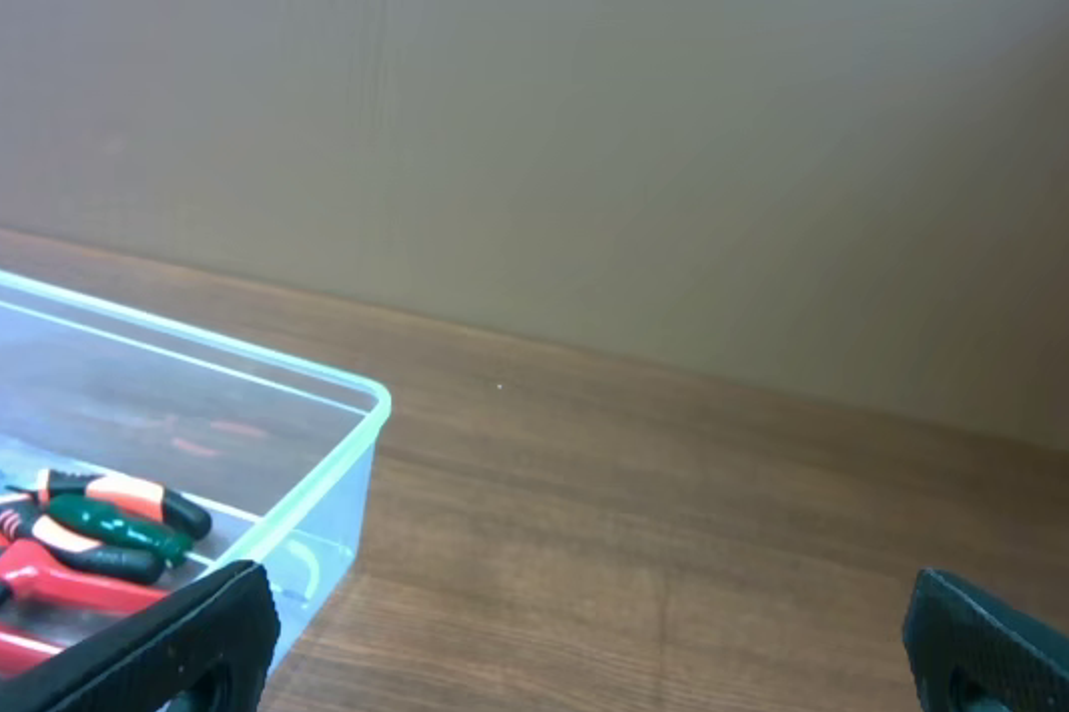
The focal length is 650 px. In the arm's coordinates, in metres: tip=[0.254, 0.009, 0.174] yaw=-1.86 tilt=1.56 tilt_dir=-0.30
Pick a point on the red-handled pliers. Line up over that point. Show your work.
Red-handled pliers: pixel (15, 586)
Going straight down, the gripper lands: below the image
Offset right in the image ≈ -0.206 m
Offset up in the image ≈ 0.130 m
Image right, in the arm's axes = (cos(yaw), sin(yaw)) = (cos(-1.86), sin(-1.86)) = (-0.285, -0.958)
Image up, in the arm's axes = (-sin(yaw), cos(yaw)) = (0.958, -0.285)
Move = offset right · image right + offset up · image up = -0.206 · (-0.285, -0.958) + 0.130 · (0.958, -0.285) = (0.183, 0.160) m
Target = tip + move = (0.254, 0.009) + (0.183, 0.160) = (0.437, 0.169) m
Distance to move = √(0.183² + 0.160²) = 0.243 m
Already lined up (within 0.02 m)? 0.243 ≥ 0.02, so no
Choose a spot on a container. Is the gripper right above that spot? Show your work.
Container: pixel (335, 472)
Going straight down, the gripper lands: below the image
Offset right in the image ≈ -0.080 m
Offset up in the image ≈ 0.135 m
Image right, in the arm's axes = (cos(yaw), sin(yaw)) = (cos(-1.86), sin(-1.86)) = (-0.285, -0.958)
Image up, in the arm's axes = (-sin(yaw), cos(yaw)) = (0.958, -0.285)
Move = offset right · image right + offset up · image up = -0.080 · (-0.285, -0.958) + 0.135 · (0.958, -0.285) = (0.152, 0.038) m
Target = tip + move = (0.254, 0.009) + (0.152, 0.038) = (0.406, 0.047) m
Distance to move = √(0.152² + 0.038²) = 0.157 m
Lined up (within 0.02 m)? 0.157 ≥ 0.02, so no
